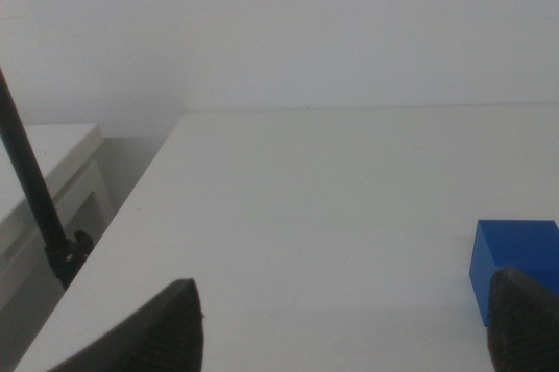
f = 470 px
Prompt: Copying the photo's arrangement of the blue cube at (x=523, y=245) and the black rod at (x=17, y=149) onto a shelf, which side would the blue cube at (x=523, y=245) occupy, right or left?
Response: Right.

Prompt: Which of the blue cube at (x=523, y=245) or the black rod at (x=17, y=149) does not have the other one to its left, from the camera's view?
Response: The black rod.

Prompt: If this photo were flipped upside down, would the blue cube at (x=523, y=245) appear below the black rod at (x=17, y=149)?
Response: No.

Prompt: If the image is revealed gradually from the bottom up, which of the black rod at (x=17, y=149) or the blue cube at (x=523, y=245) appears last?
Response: The black rod.

